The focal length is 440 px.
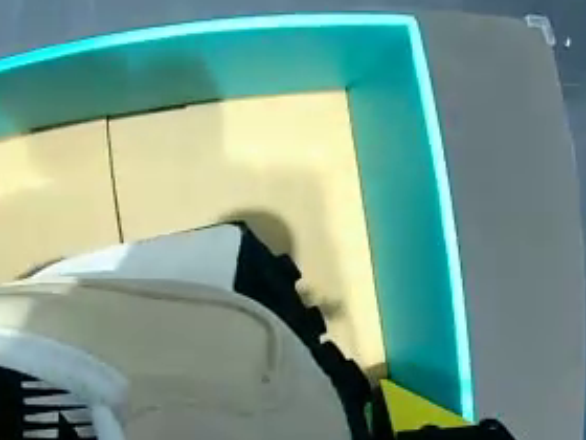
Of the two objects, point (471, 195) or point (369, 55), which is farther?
point (471, 195)

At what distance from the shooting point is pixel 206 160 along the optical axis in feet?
1.195

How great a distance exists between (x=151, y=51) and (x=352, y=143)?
20.3 centimetres

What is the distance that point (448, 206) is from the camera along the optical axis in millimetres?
260

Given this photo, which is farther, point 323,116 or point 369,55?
point 323,116

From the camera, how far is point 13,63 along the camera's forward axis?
213 mm

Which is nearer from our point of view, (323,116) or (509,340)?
(323,116)

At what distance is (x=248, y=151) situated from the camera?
0.371m

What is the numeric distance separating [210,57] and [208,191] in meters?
0.124

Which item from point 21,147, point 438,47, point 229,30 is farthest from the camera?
point 438,47

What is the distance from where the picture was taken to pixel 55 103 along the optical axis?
11.37 inches

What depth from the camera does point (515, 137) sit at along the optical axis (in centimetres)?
43.2

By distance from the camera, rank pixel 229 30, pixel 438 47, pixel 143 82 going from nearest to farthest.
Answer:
1. pixel 229 30
2. pixel 143 82
3. pixel 438 47

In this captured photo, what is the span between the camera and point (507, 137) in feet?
1.408

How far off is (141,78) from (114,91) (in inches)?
1.09

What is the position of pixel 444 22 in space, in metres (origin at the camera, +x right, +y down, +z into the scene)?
(0.157, -0.212, 0.419)

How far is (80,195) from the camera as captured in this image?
0.344 meters

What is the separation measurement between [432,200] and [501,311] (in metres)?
0.228

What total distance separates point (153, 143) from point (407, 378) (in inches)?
11.38

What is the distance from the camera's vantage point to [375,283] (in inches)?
15.33

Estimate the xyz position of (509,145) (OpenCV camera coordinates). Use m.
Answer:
(0.230, -0.081, 0.429)

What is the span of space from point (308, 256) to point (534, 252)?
25.5 cm

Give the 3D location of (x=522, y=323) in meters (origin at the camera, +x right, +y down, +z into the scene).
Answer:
(0.247, 0.113, 0.427)
